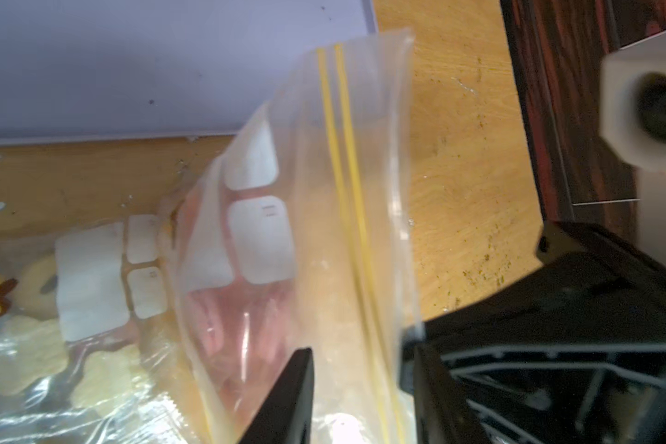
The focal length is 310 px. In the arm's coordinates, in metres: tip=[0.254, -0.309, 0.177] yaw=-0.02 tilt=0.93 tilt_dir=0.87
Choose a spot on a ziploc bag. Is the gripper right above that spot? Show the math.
Ziploc bag: pixel (46, 365)
Spot straight below the gripper: (206, 303)
Error right in the image ≈ -0.077 m
Error up in the image ≈ -0.016 m
Image right, in the arm's axes = (cos(yaw), sin(yaw)) = (cos(-0.02), sin(-0.02)) = (1.000, -0.020)
Image up, in the arm's axes = (-sin(yaw), cos(yaw)) = (0.020, 1.000)
Move = error right · image right + error up · image up = -0.077 · (1.000, -0.020) + (-0.016) · (0.020, 1.000) = (-0.077, -0.014) m
Target = tip + move = (0.254, -0.309) + (-0.077, -0.014) = (0.177, -0.323) m
Length of the move = √((-0.077)² + (-0.014)²) = 0.078 m
Lined up (within 0.02 m)? 0.078 ≥ 0.02, so no
